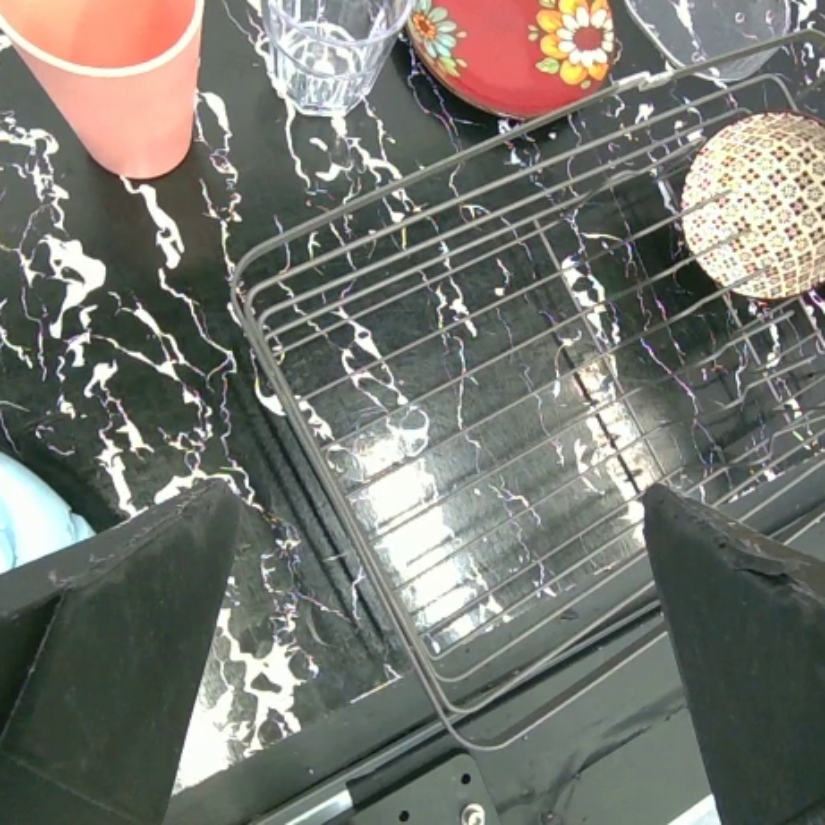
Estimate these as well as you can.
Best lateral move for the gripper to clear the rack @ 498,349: left.
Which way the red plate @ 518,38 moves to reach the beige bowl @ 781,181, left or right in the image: right.
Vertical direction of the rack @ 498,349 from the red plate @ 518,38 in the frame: down
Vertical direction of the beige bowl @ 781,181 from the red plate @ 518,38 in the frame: down
